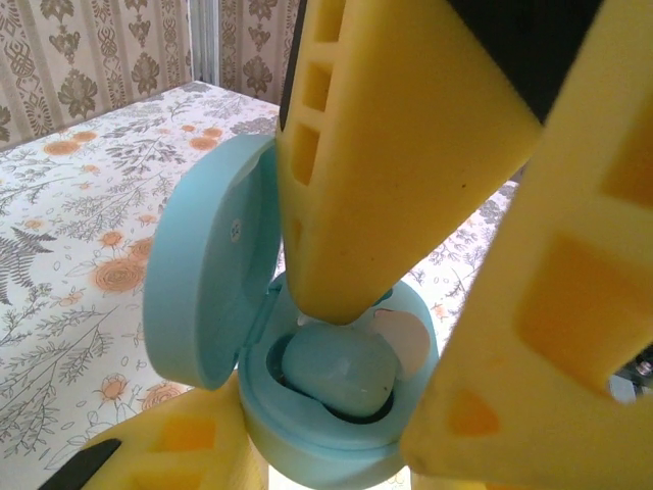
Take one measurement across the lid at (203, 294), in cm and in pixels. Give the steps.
Physical span ≈ 4.7 cm
Opposite edges: (182, 381), (244, 135)
Apparent span = √((244 - 182)² + (381 - 135)²) = 254 px
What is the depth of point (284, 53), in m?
0.756
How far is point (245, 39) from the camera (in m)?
0.772
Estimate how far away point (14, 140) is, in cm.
54.0
